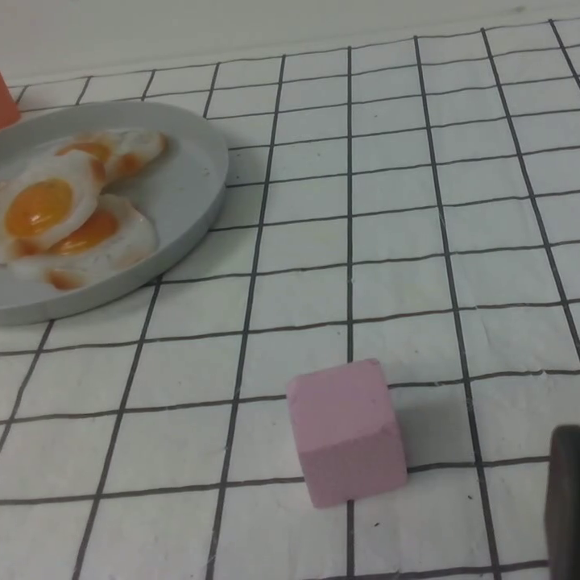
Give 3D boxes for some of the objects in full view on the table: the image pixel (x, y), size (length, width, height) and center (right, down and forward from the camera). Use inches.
1. pink cube: [349, 445]; [1.4, 1.3, 1.4]; [0.8, 2.1, 10.3] in

